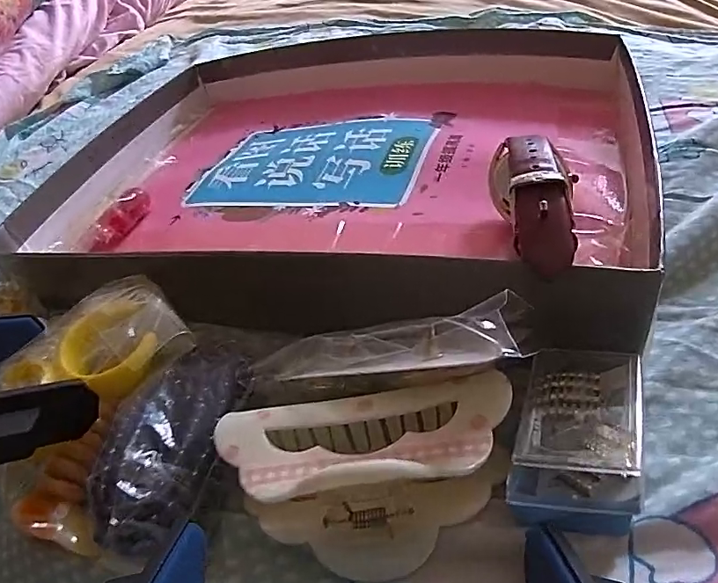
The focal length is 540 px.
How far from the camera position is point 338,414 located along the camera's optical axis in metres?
0.13

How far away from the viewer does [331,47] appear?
0.34 m

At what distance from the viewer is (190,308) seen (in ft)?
0.66

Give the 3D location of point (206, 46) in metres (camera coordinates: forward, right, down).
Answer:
(0.578, -0.177, -0.298)

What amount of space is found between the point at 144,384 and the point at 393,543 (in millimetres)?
85

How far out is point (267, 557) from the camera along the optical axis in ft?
0.41

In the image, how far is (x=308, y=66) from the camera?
0.36 m

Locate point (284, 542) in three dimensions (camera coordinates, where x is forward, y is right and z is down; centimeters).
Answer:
(12.2, -1.9, 6.1)

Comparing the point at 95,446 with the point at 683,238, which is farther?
the point at 683,238

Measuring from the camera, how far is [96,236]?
0.828 ft

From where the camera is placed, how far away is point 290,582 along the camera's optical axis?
119 mm

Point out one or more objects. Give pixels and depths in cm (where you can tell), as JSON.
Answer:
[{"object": "grey shallow box", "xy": [334, 293], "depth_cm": 16.7}, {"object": "maroon strap", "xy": [537, 200], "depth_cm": 13.8}, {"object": "clear packet", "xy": [406, 340]}, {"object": "dark dotted pouch", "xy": [156, 448], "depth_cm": 13.2}]

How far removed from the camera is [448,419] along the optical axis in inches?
5.00

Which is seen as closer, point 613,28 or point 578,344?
point 578,344

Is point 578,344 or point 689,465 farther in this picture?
point 578,344

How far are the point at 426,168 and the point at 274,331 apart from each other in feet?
0.36

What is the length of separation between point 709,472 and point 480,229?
124mm

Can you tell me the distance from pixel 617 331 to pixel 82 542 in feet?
0.55
